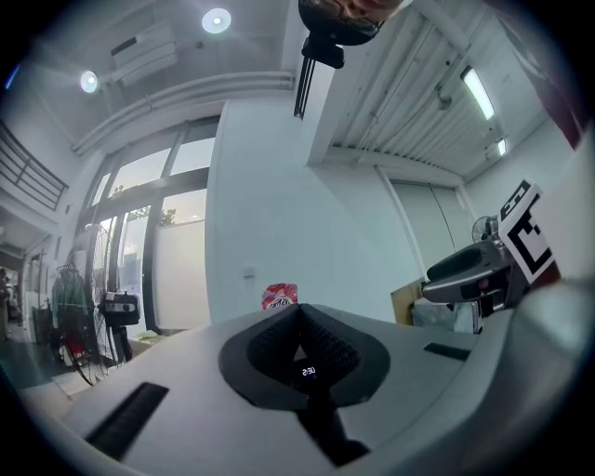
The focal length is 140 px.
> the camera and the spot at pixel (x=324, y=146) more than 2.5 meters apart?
Nope.
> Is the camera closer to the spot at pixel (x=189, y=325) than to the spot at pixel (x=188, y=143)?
Yep.
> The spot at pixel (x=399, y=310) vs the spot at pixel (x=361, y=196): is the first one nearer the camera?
Yep.
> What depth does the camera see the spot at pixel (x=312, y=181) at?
1.66 meters.
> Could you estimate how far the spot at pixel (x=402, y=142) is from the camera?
1.83 meters.
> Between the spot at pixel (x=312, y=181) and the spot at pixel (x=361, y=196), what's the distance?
0.67 meters.
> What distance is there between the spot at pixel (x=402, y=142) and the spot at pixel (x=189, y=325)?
4.09 meters.
